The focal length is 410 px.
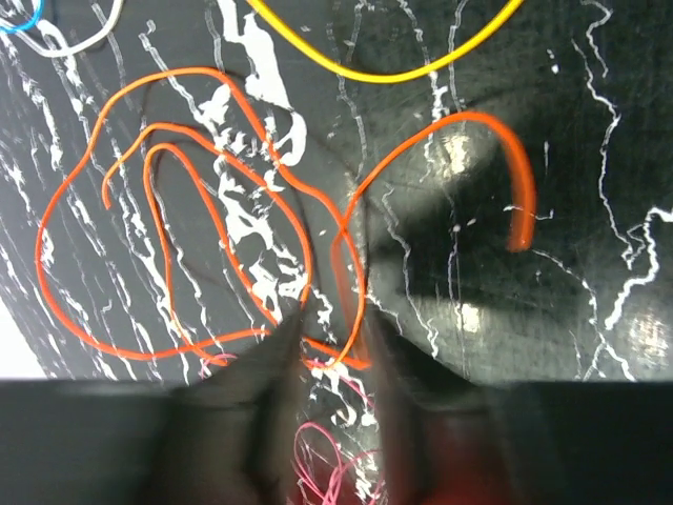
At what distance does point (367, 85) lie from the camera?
12.6cm

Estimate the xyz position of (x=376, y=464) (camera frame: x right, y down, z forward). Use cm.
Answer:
(0.8, 4.6, 9.1)

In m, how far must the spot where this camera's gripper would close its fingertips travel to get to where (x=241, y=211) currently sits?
0.068

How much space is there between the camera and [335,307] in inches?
6.99

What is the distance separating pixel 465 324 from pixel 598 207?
2.28 inches

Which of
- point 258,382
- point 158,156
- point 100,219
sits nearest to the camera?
point 258,382

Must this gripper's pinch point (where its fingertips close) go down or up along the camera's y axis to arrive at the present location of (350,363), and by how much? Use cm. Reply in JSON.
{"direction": "down", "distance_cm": 2.9}

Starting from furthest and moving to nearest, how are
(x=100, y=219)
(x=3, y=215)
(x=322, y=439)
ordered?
(x=3, y=215) → (x=100, y=219) → (x=322, y=439)

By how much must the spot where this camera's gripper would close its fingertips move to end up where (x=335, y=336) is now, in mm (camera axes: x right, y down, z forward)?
(0, 16, 36)

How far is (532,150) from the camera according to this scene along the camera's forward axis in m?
0.109

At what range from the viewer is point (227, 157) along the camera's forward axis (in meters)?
0.174

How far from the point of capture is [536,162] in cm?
10.9

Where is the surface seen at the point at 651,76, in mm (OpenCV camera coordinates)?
(68, -40, 89)

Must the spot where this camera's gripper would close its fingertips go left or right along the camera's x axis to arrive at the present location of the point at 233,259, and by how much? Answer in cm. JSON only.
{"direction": "left", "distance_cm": 5.1}

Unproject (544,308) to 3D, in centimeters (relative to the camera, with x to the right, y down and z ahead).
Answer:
(6.3, 1.6, 12.6)

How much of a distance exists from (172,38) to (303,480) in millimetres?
254

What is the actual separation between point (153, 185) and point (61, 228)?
0.483 ft

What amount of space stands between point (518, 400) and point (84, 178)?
28.8 centimetres

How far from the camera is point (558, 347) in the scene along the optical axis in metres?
0.129

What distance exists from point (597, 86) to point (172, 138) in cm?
16.8

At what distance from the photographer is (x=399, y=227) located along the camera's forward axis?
0.467 ft

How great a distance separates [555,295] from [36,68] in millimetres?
285

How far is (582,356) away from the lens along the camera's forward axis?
0.412 ft

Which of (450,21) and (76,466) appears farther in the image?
(450,21)

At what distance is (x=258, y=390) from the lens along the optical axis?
2.81 inches

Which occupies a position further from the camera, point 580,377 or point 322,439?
point 322,439

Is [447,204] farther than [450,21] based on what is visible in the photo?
Yes
